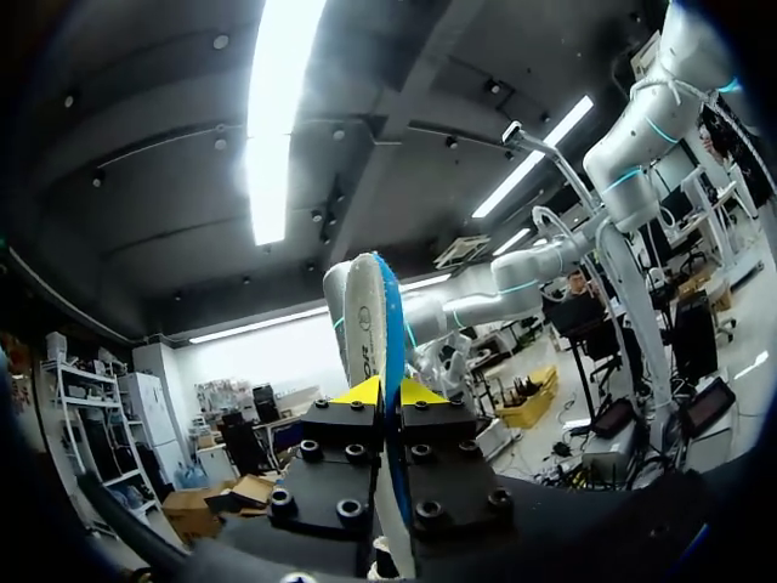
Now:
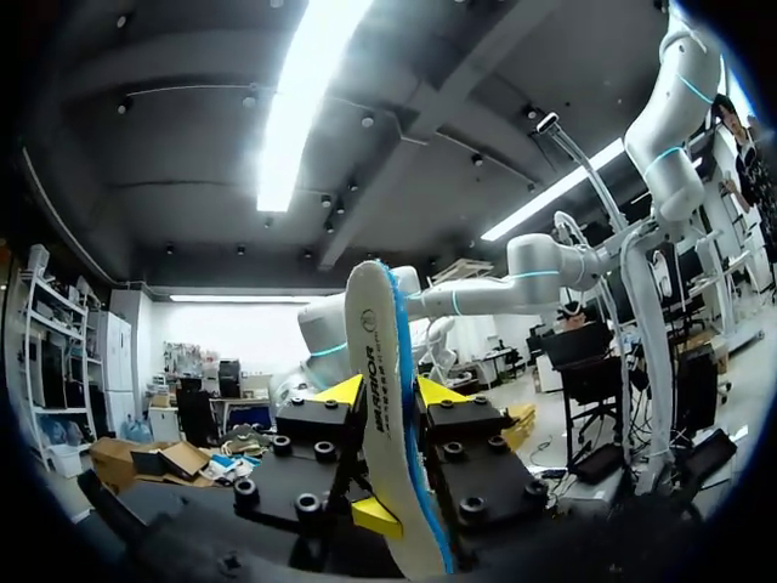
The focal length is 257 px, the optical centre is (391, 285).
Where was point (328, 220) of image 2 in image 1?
[323, 232]
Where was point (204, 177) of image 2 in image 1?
[195, 223]
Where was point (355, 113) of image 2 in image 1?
[325, 130]
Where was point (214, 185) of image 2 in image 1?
[205, 227]
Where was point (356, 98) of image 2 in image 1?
[324, 116]
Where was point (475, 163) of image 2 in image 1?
[450, 146]
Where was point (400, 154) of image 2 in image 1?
[377, 158]
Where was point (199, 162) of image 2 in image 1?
[187, 210]
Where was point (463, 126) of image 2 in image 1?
[431, 116]
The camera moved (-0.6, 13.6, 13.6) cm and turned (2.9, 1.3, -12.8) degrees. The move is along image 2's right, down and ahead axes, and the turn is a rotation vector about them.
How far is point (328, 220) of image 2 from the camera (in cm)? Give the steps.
Same point in image 1: (323, 232)
Lens distortion: small
Without the rotation = (323, 232) rotated by (-2.9, -1.3, 12.8) degrees = (329, 231)
Shift in y = 231 - 220 = 11 px
Pixels from centre = 231 - 285 = -54 px
Depth = (focal length · move down - pixels from centre · move ahead) / shift = (257 · 13.6 - (-54) · 13.6) / 11 = (3495.2 - (-734.4)) / 11 = 4229.6 / 11 = 384.5 cm
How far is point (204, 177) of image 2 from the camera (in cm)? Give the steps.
Same point in image 1: (195, 223)
Lens distortion: too large to triangulate
Depth ≈ 237.2 cm
